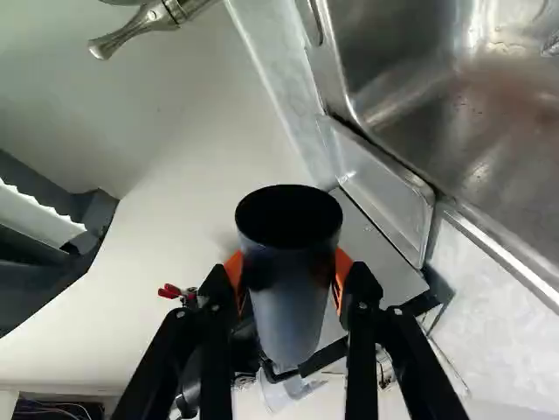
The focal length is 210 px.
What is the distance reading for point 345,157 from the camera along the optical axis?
516 millimetres

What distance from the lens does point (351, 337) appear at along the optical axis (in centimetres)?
10.7

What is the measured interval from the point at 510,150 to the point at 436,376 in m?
0.290

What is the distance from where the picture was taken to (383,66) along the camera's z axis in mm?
328

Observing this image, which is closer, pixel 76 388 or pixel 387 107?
pixel 387 107

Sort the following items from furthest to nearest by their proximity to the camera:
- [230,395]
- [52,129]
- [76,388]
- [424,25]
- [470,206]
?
1. [76,388]
2. [52,129]
3. [424,25]
4. [470,206]
5. [230,395]

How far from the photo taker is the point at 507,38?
262 millimetres

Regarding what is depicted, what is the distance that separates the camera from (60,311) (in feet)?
2.263

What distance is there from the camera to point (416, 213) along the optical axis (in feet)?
1.125

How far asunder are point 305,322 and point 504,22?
446mm

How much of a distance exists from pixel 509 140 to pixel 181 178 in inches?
23.37

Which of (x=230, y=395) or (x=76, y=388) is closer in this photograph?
(x=230, y=395)

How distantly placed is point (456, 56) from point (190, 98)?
465 millimetres

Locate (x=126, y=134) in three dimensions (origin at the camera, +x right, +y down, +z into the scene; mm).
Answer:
(-324, -168, 415)

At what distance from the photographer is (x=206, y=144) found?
479 mm

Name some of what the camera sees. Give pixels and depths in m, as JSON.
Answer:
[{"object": "smooth dark cup", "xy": [288, 311], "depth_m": 0.150}]

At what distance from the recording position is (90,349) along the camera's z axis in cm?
88.6

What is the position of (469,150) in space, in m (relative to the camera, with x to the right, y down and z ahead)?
(0.236, -0.088, 0.268)
